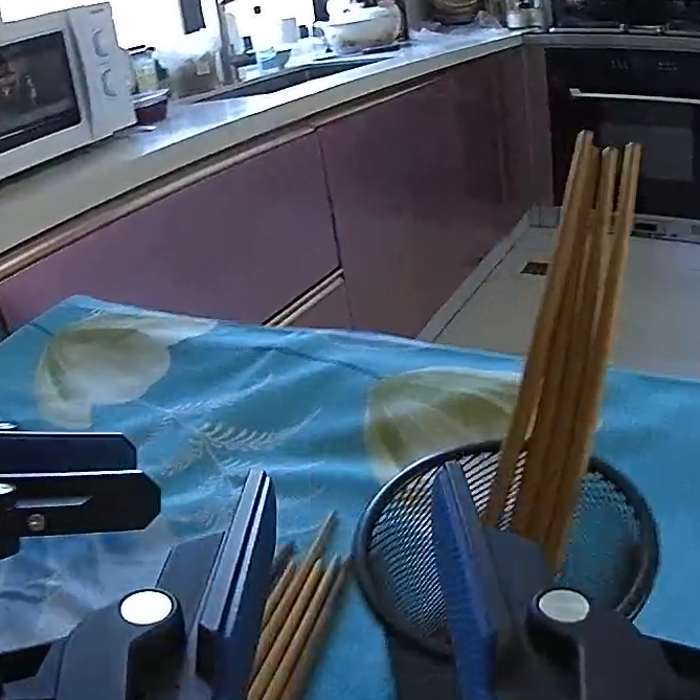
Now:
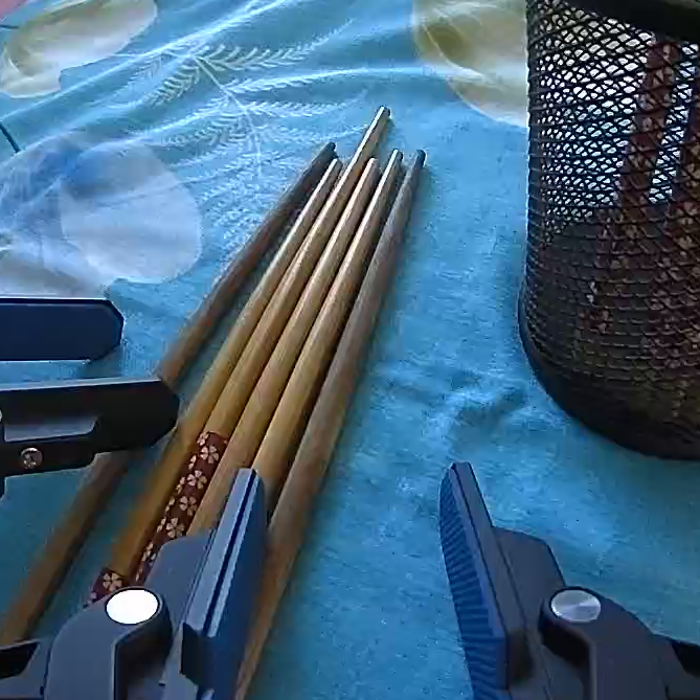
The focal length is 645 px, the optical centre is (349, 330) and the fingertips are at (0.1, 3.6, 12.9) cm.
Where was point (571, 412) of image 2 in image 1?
out of view
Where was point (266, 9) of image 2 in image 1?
[255, 389]
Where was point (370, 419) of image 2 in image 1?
out of view
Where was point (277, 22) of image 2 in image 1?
[263, 405]
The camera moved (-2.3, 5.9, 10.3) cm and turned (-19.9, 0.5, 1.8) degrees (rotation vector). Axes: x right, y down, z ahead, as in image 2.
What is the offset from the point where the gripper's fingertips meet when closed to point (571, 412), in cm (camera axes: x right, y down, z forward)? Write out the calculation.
In image 1: out of view, so can't triangulate
Estimated depth ~ 13.5 cm
Right of the camera ~ 4.9 cm
Down from the camera ~ 1.8 cm
From the fingertips = (right, down, depth) - fingertips = (4.9, 1.8, 13.5) - (0.1, 3.6, 12.9) = (4.8, -1.8, 0.6) cm
Is that point where the fingertips would close? maybe
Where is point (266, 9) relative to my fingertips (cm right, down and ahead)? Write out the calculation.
In image 1: (255, 389)
Lens distortion: too large to triangulate
Estimated depth ~ 29.4 cm
Right of the camera ~ -4.2 cm
Down from the camera ~ -16.2 cm
From the fingertips = (right, down, depth) - fingertips = (-4.2, -16.2, 29.4) - (0.1, 3.6, 12.9) = (-4.3, -19.8, 16.5) cm
Is that point where the fingertips would close? no
